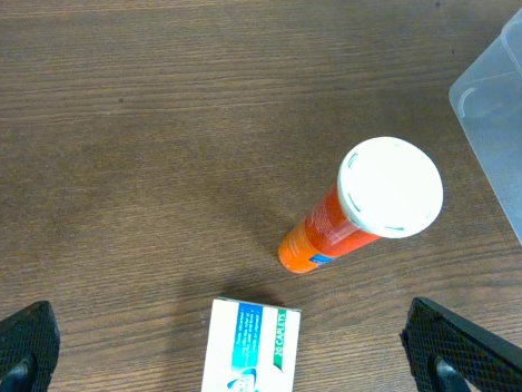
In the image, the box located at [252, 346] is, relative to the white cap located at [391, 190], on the left.
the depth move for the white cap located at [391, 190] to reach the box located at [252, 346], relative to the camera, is farther
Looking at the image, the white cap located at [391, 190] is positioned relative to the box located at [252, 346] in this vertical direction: up.
